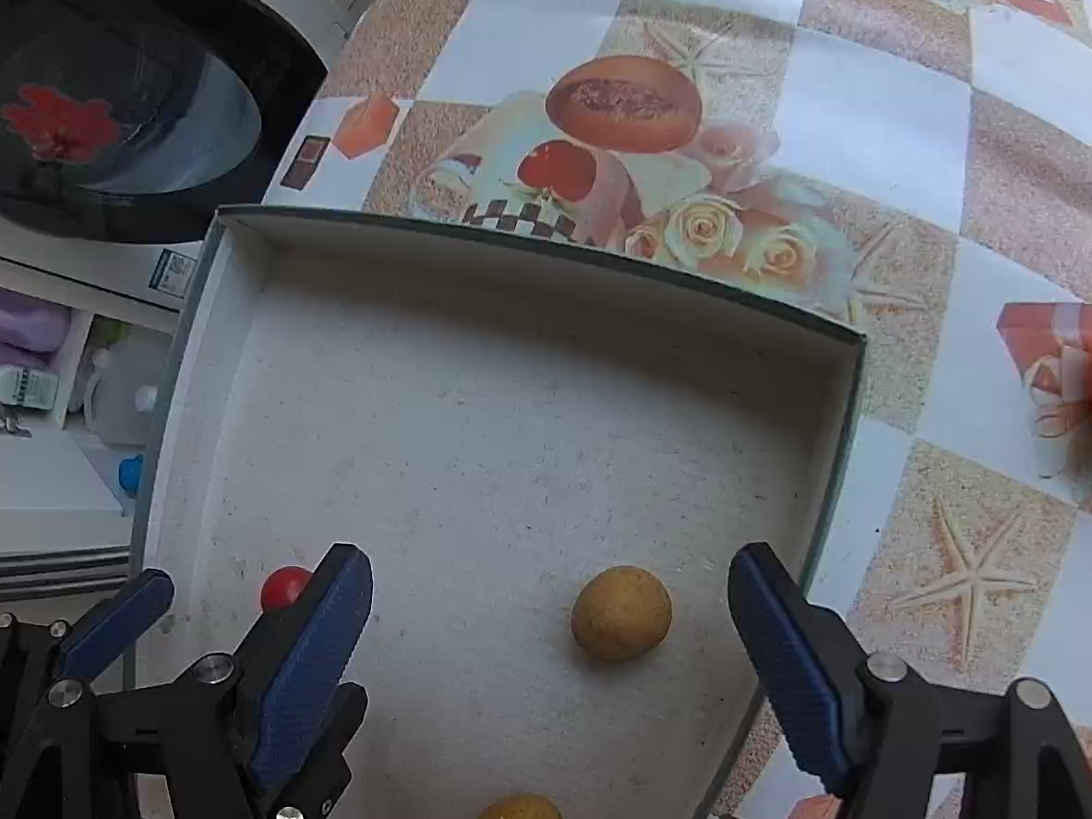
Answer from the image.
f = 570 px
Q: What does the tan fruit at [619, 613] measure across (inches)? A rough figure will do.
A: For the tan fruit at [619, 613], the width is 1 inch.
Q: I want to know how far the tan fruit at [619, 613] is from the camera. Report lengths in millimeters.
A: The tan fruit at [619, 613] lies at roughly 128 millimeters from the camera.
